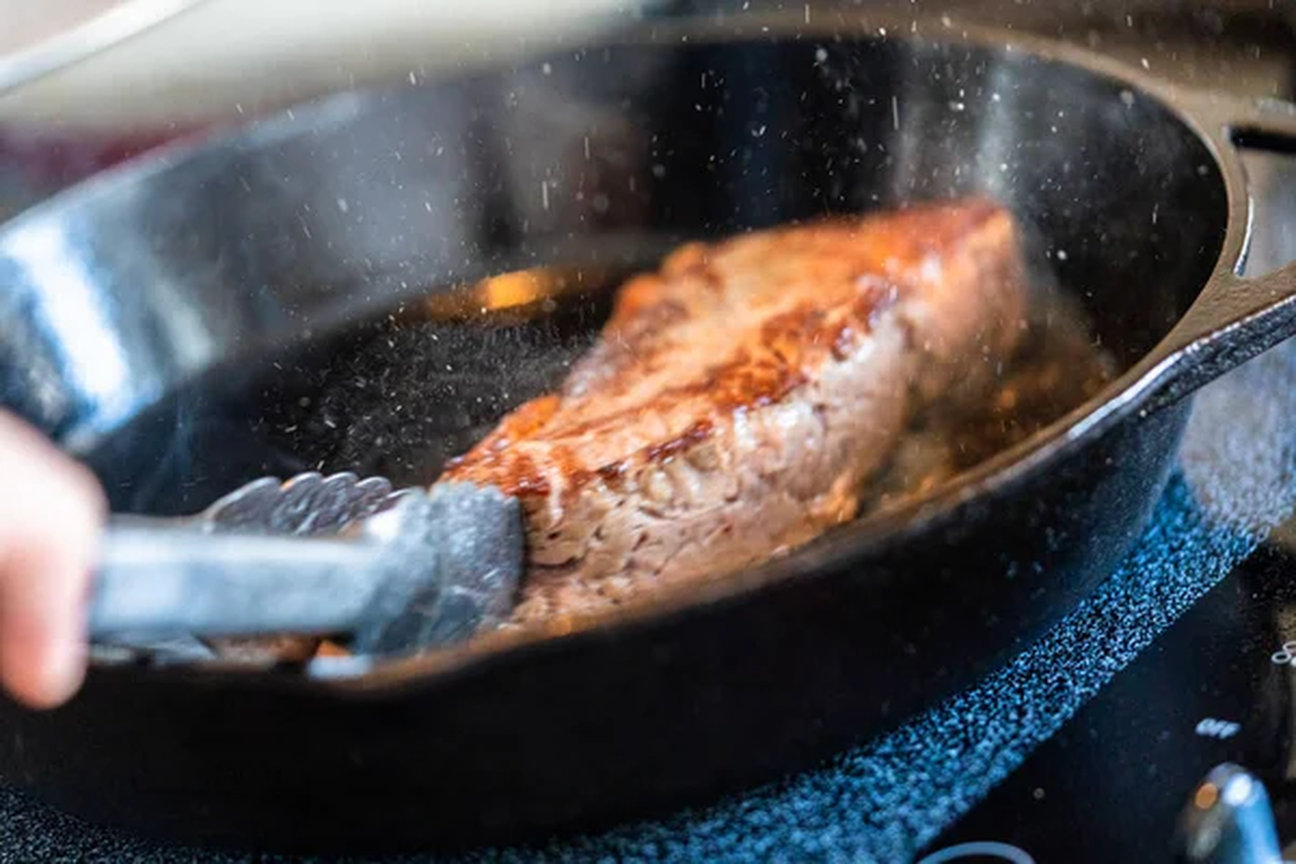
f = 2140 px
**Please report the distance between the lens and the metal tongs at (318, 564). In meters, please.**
Looks like 0.437 meters.

